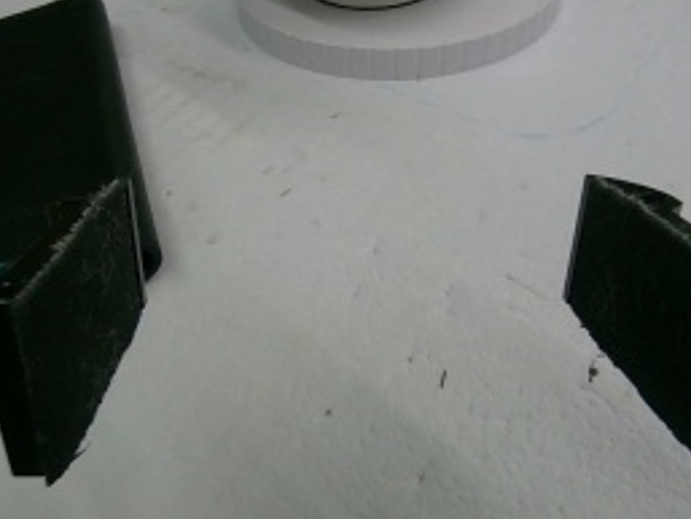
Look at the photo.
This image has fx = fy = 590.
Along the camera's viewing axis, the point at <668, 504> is 13.8 centimeters out.
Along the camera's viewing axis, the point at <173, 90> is 25.9 centimeters out.
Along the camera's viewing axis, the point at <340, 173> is 21.7 centimeters out.
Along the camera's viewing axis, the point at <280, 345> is 16.9 centimeters out.
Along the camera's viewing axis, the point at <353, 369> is 16.3 centimeters out.
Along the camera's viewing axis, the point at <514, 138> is 22.5 centimeters out.
